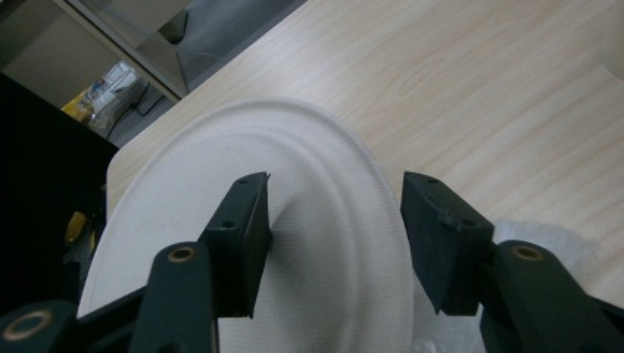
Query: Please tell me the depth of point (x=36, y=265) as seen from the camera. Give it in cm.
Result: 109.0 cm from the camera.
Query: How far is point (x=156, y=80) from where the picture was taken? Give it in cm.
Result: Its depth is about 145.5 cm.
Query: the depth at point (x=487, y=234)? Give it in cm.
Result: About 7.0 cm from the camera.
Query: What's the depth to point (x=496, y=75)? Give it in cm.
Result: Depth: 18.7 cm.
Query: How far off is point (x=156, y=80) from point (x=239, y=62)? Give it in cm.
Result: ~134.3 cm
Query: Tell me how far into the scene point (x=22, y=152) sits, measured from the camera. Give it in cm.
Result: Point (x=22, y=152) sits about 100.4 cm away.
